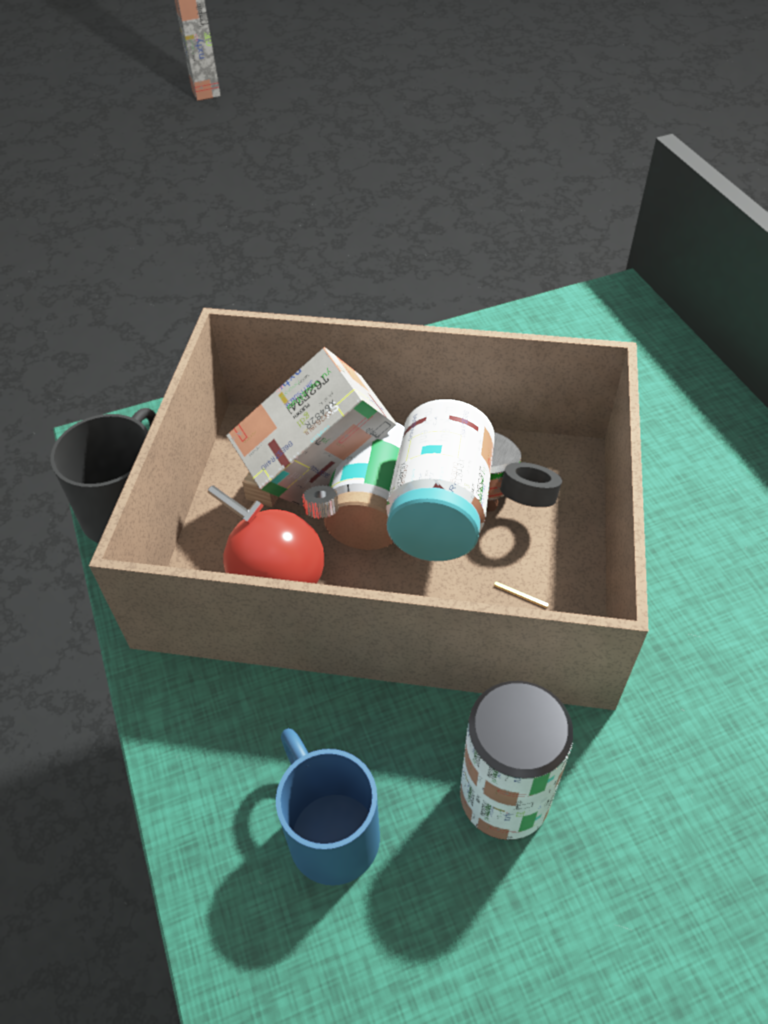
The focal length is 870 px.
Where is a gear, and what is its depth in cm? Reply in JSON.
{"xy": [320, 501], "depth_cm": 71.4}
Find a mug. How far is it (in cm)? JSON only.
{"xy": [328, 812], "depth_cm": 63.3}
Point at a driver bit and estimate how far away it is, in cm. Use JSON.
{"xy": [521, 595], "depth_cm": 74.4}
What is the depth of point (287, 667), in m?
0.711
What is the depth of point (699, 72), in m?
2.798
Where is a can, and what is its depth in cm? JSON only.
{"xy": [514, 758], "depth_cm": 53.3}
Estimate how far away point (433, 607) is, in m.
0.607
